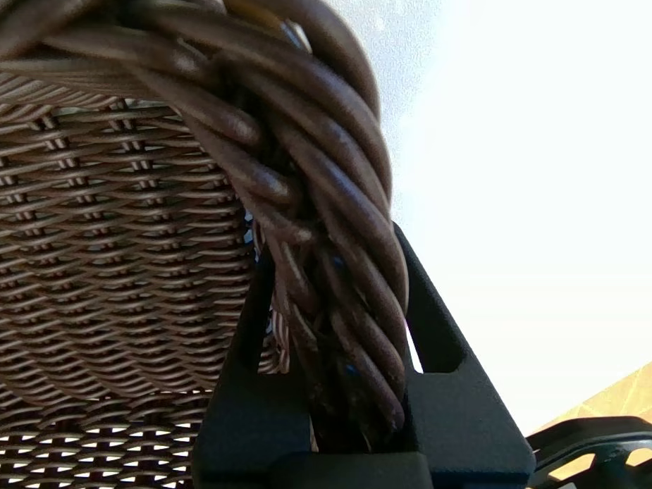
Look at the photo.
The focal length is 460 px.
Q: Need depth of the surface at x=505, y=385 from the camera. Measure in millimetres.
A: Approximately 252mm.
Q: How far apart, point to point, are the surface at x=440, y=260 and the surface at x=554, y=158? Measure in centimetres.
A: Approximately 5.9cm.
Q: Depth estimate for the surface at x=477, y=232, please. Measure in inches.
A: Approximately 7.8in.
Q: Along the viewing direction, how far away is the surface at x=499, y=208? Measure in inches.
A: Approximately 7.6in.
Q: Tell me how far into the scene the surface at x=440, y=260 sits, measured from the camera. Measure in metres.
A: Approximately 0.204m.
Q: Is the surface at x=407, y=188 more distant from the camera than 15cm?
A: Yes.
